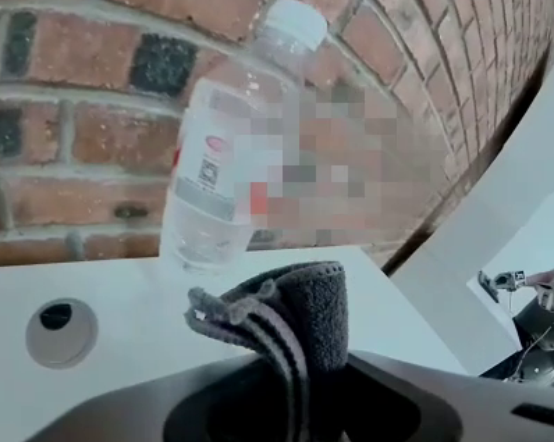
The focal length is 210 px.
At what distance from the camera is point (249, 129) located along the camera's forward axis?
3.99 inches

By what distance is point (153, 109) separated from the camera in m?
0.148

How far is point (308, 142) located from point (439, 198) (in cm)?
72.6

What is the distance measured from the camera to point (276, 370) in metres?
0.067

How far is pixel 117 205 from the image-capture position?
17.6 centimetres

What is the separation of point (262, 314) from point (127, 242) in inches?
7.95

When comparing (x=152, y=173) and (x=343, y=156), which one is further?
(x=343, y=156)

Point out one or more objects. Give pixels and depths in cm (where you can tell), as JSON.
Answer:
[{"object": "dark grey cloth", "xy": [290, 345], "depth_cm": 6.8}, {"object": "round cable grommet", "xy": [61, 334]}]

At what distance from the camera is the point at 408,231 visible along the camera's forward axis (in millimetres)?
735

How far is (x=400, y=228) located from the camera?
0.655 m

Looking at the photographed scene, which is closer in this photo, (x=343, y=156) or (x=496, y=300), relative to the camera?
(x=343, y=156)

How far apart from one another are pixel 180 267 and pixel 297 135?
0.177 meters

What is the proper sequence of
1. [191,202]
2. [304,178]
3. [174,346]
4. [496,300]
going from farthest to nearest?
[496,300] > [304,178] > [174,346] > [191,202]

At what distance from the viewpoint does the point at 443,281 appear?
66.9 cm

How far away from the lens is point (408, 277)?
78.3 cm

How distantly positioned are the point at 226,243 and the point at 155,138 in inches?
4.28

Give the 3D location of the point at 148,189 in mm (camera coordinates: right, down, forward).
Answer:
(-119, -31, 185)

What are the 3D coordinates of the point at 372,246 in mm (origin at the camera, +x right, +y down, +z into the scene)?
(301, 78, 619)
